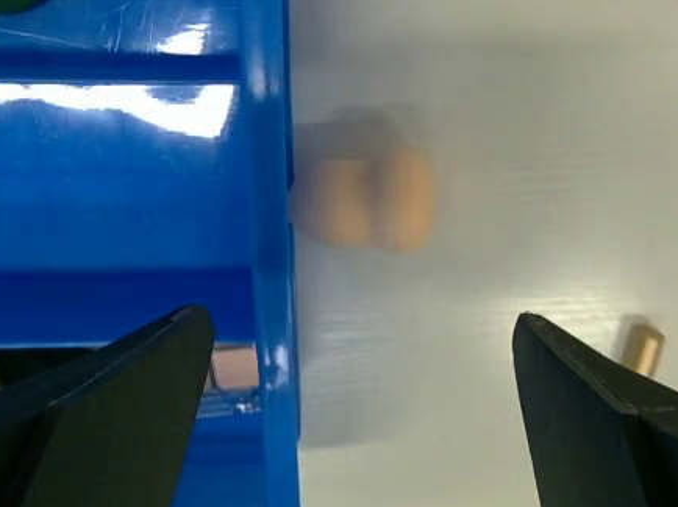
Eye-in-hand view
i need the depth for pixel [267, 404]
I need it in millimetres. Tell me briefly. Maybe 195 mm.
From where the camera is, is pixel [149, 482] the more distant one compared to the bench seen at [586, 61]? No.
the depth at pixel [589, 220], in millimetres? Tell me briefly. The camera is 255 mm from pixel [589, 220].
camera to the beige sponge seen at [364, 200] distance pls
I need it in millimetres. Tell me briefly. I'd estimate 251 mm.
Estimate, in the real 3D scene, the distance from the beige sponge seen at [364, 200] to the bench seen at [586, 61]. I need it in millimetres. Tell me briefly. They're about 103 mm apart.
